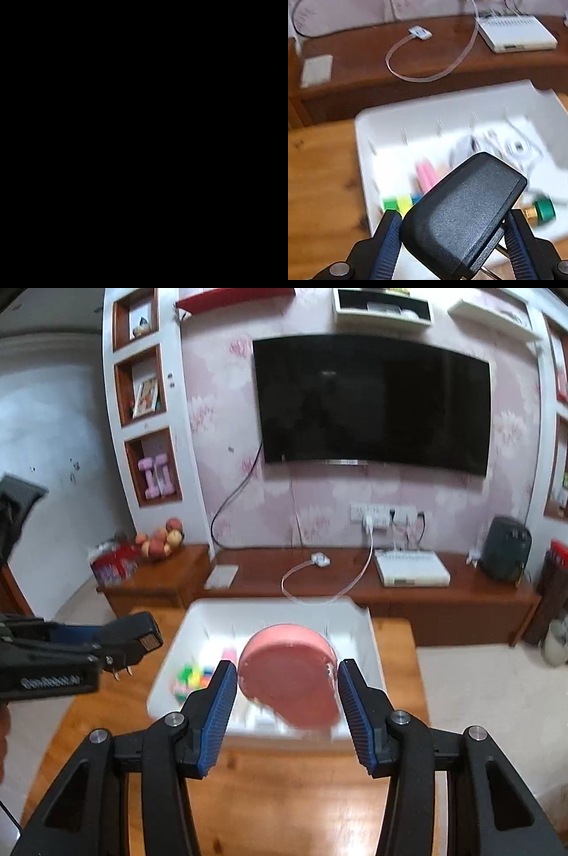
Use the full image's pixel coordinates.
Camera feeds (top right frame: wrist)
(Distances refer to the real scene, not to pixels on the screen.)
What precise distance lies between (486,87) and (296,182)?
0.893 meters

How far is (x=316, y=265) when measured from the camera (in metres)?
0.326

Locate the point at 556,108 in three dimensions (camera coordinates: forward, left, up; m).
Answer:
(0.391, -0.201, 0.051)

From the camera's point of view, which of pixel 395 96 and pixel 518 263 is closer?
pixel 518 263

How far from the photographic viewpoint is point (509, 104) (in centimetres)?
43.2

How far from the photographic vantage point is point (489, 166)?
118mm

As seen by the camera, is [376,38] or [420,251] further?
[376,38]

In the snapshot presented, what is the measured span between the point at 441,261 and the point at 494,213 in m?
0.029

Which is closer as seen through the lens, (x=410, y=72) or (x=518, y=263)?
(x=518, y=263)

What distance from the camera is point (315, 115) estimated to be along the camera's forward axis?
41.56 inches

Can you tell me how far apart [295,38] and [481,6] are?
891 mm

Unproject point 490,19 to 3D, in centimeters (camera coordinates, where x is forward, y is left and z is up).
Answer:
(113.0, -27.7, 55.6)

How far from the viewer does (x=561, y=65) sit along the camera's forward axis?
3.527 ft

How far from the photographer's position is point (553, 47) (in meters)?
1.060

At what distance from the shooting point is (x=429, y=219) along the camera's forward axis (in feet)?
0.338

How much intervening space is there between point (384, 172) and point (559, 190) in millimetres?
278

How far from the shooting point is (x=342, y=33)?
117.2cm
